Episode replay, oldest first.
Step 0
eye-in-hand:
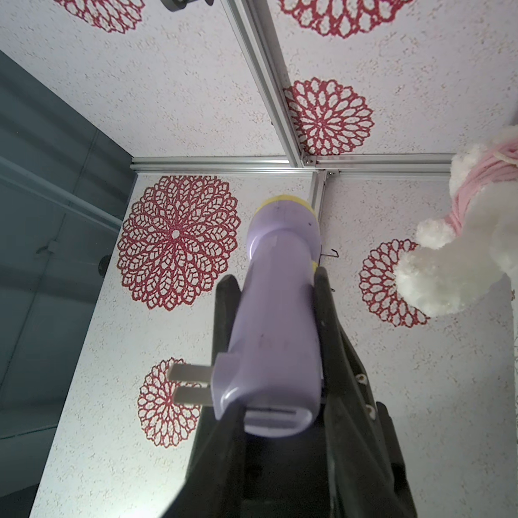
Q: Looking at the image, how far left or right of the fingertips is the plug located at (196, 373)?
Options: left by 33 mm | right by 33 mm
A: left by 33 mm
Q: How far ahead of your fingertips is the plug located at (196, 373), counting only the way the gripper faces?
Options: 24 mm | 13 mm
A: 13 mm
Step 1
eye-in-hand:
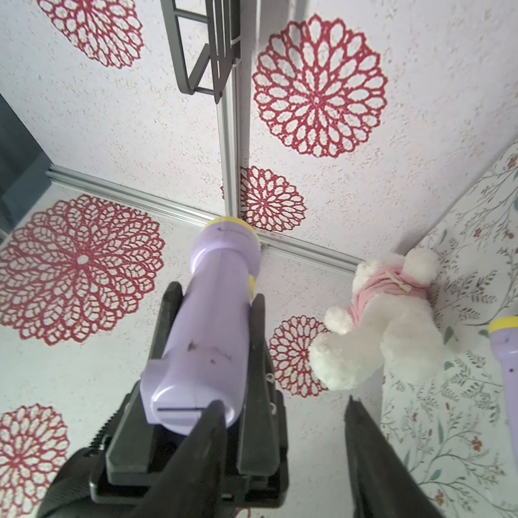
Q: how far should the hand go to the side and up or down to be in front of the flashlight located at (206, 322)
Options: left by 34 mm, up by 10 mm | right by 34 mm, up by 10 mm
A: left by 34 mm, up by 10 mm
